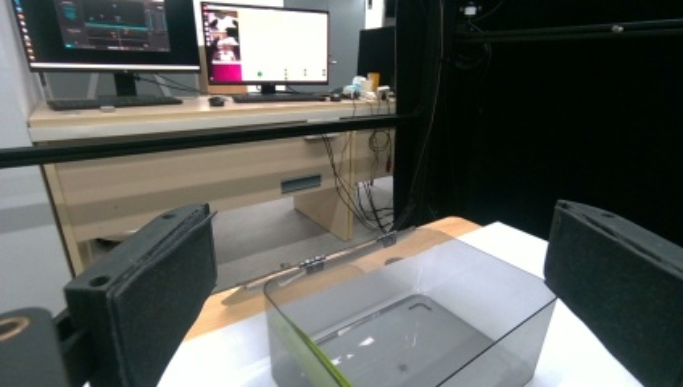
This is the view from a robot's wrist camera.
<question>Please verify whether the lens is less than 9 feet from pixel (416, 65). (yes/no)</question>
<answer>Yes</answer>
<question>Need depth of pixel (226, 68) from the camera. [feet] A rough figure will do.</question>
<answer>Roughly 5 feet</answer>
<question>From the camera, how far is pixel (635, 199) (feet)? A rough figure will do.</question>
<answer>Roughly 4 feet</answer>
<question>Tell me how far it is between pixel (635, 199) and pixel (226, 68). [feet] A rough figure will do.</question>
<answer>Roughly 6 feet</answer>
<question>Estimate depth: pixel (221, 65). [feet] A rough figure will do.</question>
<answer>Roughly 5 feet</answer>
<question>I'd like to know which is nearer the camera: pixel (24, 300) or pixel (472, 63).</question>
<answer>Pixel (24, 300)</answer>
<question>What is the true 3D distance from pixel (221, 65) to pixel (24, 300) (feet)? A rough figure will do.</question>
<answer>Roughly 4 feet</answer>
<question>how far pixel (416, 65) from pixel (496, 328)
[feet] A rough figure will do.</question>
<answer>Roughly 4 feet</answer>
